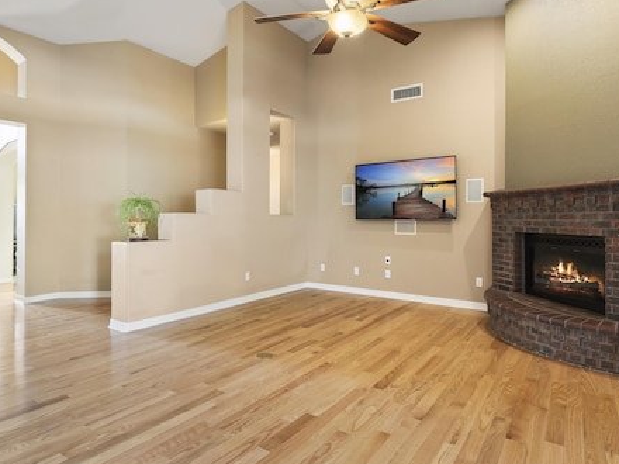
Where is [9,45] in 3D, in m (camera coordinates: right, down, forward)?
(-4.06, -2.52, 4.90)

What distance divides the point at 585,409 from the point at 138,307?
12.8ft

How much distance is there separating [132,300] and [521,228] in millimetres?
4229

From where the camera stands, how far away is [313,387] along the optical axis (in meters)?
2.66

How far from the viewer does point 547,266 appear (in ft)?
13.1

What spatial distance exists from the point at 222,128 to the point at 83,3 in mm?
2707

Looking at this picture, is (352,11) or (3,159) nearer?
(352,11)

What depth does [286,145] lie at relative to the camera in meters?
6.14

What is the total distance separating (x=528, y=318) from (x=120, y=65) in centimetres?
630

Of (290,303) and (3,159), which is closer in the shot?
(290,303)

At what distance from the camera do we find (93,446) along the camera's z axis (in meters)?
1.93

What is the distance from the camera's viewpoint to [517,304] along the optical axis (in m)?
3.70

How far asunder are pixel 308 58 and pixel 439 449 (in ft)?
19.7

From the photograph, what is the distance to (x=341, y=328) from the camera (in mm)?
4111

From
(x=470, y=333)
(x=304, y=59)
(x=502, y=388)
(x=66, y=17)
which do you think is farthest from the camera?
(x=304, y=59)

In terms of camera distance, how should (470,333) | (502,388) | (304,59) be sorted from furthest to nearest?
1. (304,59)
2. (470,333)
3. (502,388)

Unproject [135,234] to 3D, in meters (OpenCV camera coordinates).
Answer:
(-2.07, 0.02, 4.40)

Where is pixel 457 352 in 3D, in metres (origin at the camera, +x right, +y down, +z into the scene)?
(1.33, 1.07, 3.42)

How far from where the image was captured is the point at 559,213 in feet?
11.9

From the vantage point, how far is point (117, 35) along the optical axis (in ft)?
17.9

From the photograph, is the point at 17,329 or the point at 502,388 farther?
the point at 17,329

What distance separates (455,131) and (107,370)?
4750 millimetres

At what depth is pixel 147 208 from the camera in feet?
14.9
